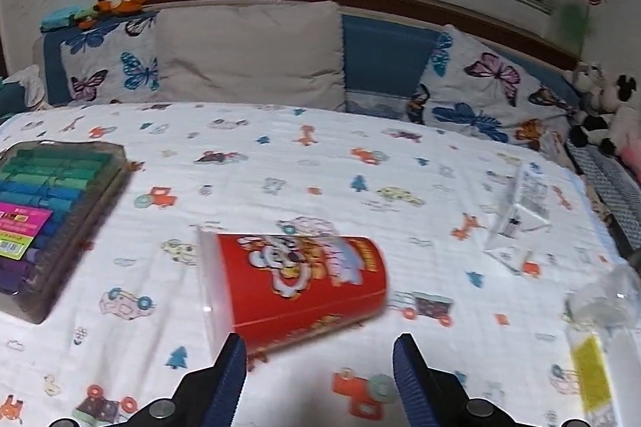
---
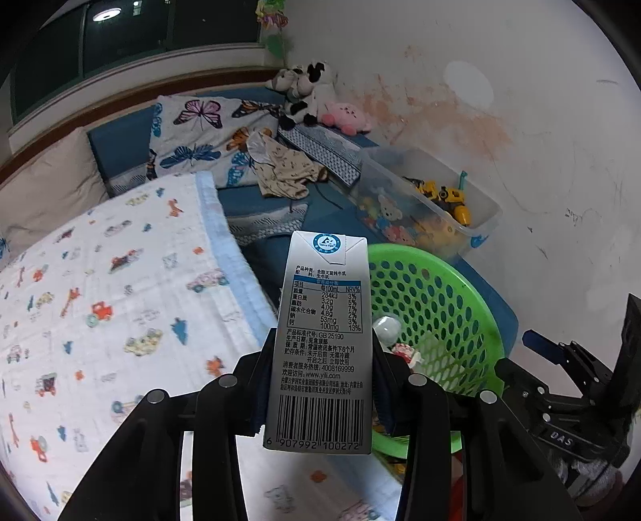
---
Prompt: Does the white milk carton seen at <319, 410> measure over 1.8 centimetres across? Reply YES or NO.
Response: YES

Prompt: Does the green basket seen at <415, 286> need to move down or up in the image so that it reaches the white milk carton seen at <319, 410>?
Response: Down

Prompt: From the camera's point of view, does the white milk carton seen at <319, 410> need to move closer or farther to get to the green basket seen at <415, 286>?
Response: Farther

